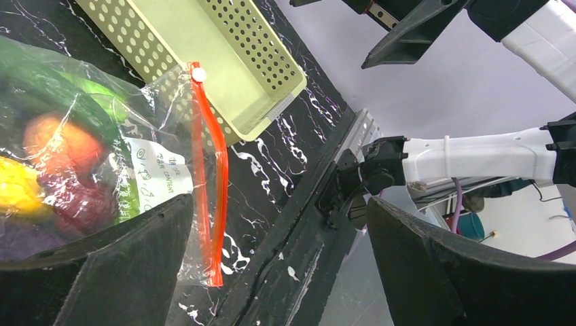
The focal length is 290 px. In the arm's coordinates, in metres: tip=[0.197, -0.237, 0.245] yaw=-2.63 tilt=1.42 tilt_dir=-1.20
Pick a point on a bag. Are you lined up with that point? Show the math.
Bag: at (113, 146)
Where the gripper would land if it went straight down: (127, 260)
Offset right in the picture ≈ -0.056 m
Offset up in the picture ≈ 0.081 m
Picture right, in the arm's axes = (cos(yaw), sin(yaw)) = (cos(-2.63), sin(-2.63)) = (-0.872, -0.490)
Picture up, in the arm's axes = (-sin(yaw), cos(yaw)) = (0.490, -0.872)
Move = offset right · picture right + offset up · picture up = -0.056 · (-0.872, -0.490) + 0.081 · (0.490, -0.872) = (0.089, -0.043) m
New position = tip + move = (0.197, -0.237) + (0.089, -0.043) = (0.286, -0.280) m
Distance to move = √(0.089² + (-0.043)²) = 0.099 m
Lined up (within 0.02 m)? 0.099 ≥ 0.02, so no
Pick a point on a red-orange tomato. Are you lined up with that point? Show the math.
Red-orange tomato: at (62, 149)
Where the gripper would land if it went straight down: (127, 260)
Offset right in the picture ≈ -0.088 m
Offset up in the picture ≈ 0.070 m
Picture right, in the arm's axes = (cos(yaw), sin(yaw)) = (cos(-2.63), sin(-2.63)) = (-0.872, -0.490)
Picture up, in the arm's axes = (-sin(yaw), cos(yaw)) = (0.490, -0.872)
Move = offset right · picture right + offset up · picture up = -0.088 · (-0.872, -0.490) + 0.070 · (0.490, -0.872) = (0.111, -0.018) m
New position = tip + move = (0.197, -0.237) + (0.111, -0.018) = (0.308, -0.255) m
Distance to move = √(0.111² + (-0.018)²) = 0.112 m
Lined up (within 0.02 m)? 0.112 ≥ 0.02, so no
